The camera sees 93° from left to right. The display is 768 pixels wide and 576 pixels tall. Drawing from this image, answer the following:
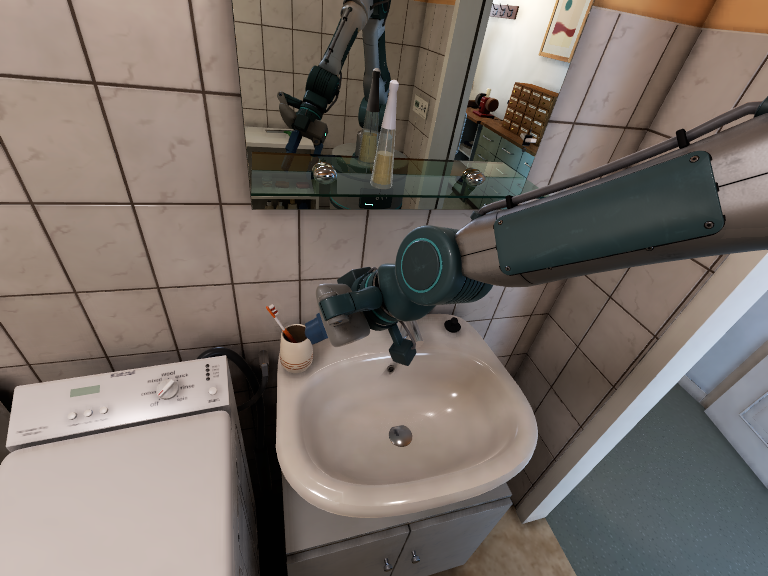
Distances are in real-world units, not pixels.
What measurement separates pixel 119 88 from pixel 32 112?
13.4 centimetres

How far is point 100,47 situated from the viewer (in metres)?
0.535

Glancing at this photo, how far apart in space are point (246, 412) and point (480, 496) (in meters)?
0.730

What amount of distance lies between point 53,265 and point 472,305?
1005mm

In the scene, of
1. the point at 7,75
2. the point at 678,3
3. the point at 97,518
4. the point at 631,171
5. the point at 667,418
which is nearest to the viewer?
the point at 631,171

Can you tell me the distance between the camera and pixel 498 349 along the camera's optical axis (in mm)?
1300

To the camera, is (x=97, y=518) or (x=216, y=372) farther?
(x=216, y=372)

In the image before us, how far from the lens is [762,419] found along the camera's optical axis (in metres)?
1.743

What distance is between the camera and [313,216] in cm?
79.2

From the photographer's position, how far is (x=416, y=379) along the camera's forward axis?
38.78 inches

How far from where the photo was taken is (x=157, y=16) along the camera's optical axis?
531mm

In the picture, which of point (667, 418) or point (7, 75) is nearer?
point (7, 75)

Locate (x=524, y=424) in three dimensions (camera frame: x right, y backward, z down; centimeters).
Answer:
(31.6, -81.9, 30.7)

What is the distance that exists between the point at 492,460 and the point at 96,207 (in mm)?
902

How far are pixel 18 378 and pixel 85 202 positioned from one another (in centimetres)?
51.6

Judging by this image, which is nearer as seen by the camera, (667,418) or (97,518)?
(97,518)

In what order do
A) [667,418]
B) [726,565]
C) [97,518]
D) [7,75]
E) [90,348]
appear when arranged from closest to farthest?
[7,75], [97,518], [90,348], [726,565], [667,418]

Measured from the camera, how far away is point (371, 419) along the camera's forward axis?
3.040 ft

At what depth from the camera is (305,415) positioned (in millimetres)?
808

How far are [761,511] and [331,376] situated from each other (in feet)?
6.897

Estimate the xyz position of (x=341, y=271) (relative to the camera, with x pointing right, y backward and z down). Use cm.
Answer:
(-10.5, -90.4, -4.1)

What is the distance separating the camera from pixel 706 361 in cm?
204.6

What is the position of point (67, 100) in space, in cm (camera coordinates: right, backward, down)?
(-48.9, -56.3, -29.0)
